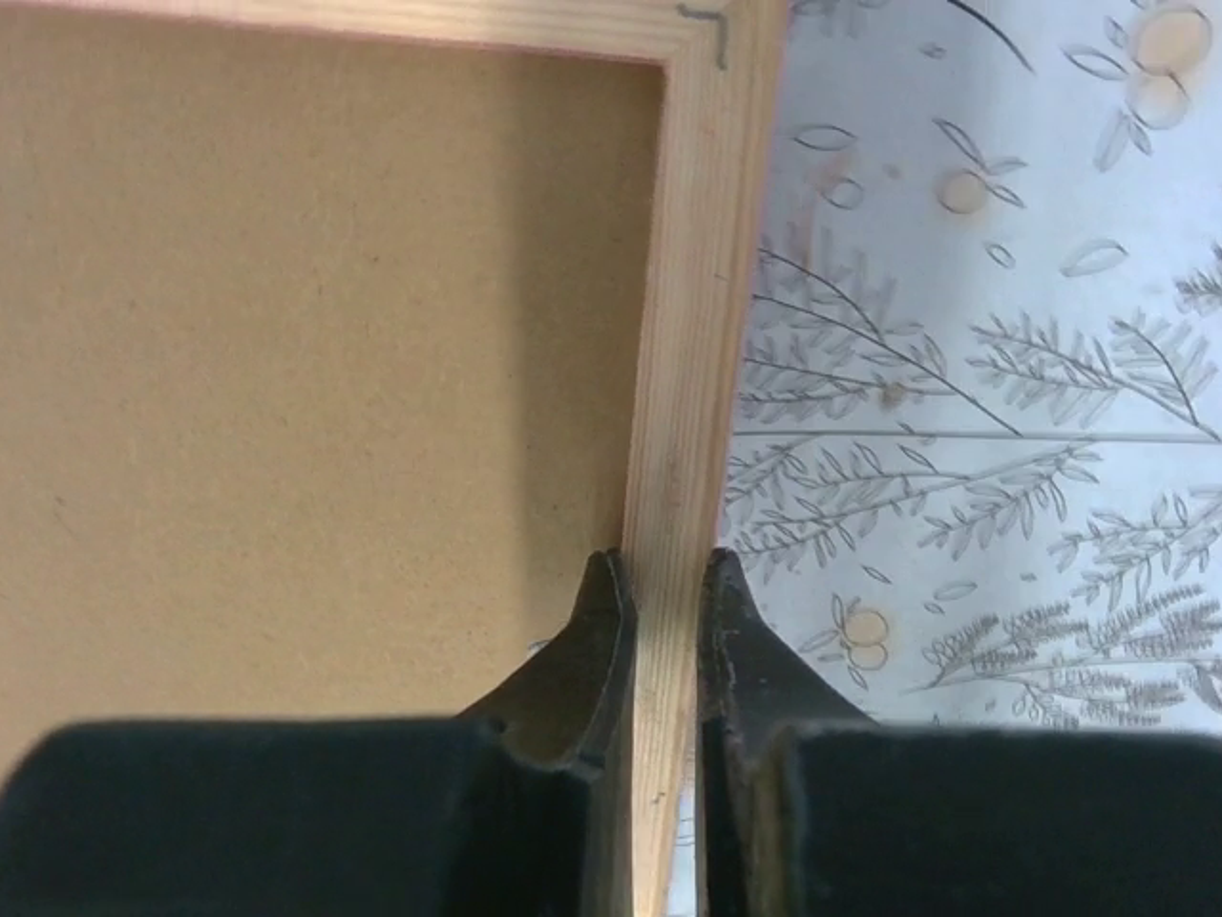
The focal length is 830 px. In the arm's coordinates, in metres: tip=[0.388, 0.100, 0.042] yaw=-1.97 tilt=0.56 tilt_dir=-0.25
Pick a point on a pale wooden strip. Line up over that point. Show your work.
Pale wooden strip: pixel (705, 287)
Where the gripper would land: (677, 532)
Gap right in the image ≈ 0.006 m
Gap up in the image ≈ 0.049 m
Image right, in the arm's axes = (cos(yaw), sin(yaw)) = (cos(-1.97), sin(-1.97)) = (-0.389, -0.921)
Image up, in the arm's axes = (-sin(yaw), cos(yaw)) = (0.921, -0.389)
Move = gap right × image right + gap up × image up = 0.006 × (-0.389, -0.921) + 0.049 × (0.921, -0.389) = (0.043, -0.025) m
New position = tip + move = (0.388, 0.100) + (0.043, -0.025) = (0.431, 0.075) m
Distance to move = √(0.043² + (-0.025)²) = 0.050 m
Lined up already (within 0.02 m)? 0.050 ≥ 0.02, so no
